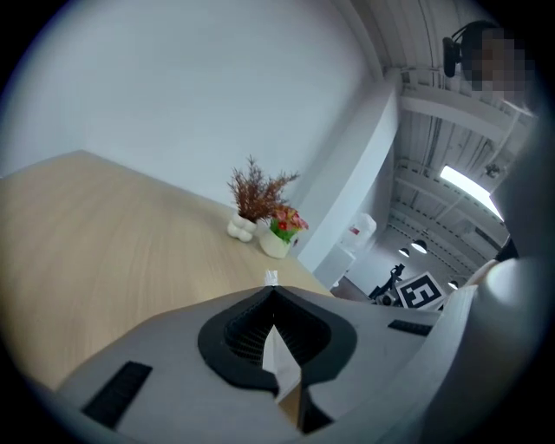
Depth reading at the spot at pixel (388, 205)? Reply in plain English. The spot at pixel (388, 205) is at a depth of 3.220 m.
How far is the spot at pixel (325, 254) from me, looking through this camera? Reply in plain English. Relative to the camera, the spot at pixel (325, 254) sits at a depth of 1.369 m.
In this image, is the spot at pixel (238, 302) over 0.04 m away from the camera? Yes or no? Yes.
What's the distance between the spot at pixel (325, 254) and the spot at pixel (238, 302)? Reply in plain English. Between the spot at pixel (325, 254) and the spot at pixel (238, 302), the distance is 1.453 m.
Is the spot at pixel (303, 245) or is the spot at pixel (242, 180) the farther one from the camera? Reply in plain English. In this photo, of the spot at pixel (303, 245) and the spot at pixel (242, 180), the more distant one is the spot at pixel (303, 245).
How much distance separates the camera from the spot at pixel (349, 264)? Reply in plain English. The distance between the camera and the spot at pixel (349, 264) comes out to 1.300 m.
How far does the spot at pixel (388, 205) sit from the spot at pixel (349, 264)? Reply in plain English. The actual distance between the spot at pixel (349, 264) and the spot at pixel (388, 205) is close to 3.366 m.
